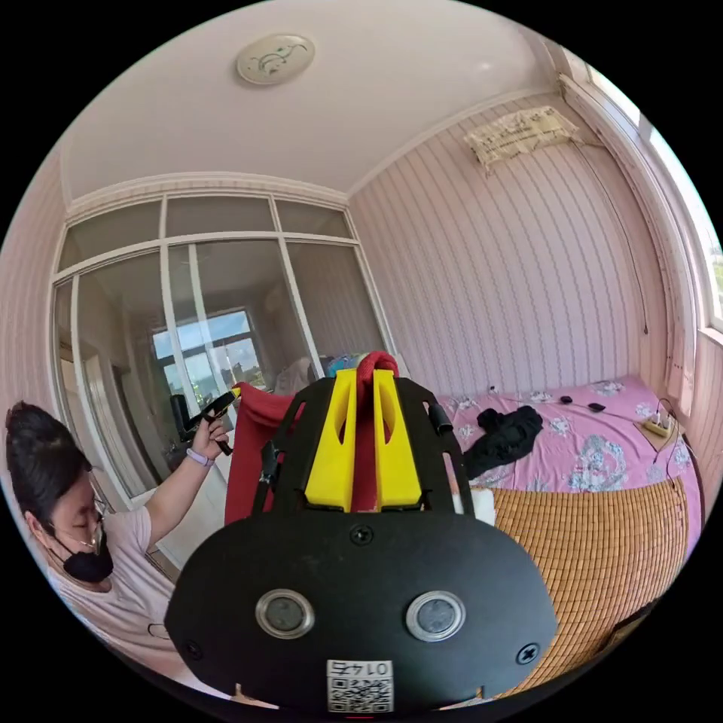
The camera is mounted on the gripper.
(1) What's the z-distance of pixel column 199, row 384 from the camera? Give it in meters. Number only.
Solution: 1.20
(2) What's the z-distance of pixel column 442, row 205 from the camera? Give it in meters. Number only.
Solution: 1.52
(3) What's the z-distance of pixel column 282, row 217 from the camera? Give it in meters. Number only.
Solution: 1.66
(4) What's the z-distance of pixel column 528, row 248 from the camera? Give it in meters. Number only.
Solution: 1.21
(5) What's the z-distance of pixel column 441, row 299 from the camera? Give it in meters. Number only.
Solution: 1.94
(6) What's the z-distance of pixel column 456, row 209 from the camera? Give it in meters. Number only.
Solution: 1.46
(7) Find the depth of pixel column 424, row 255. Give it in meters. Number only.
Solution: 1.87
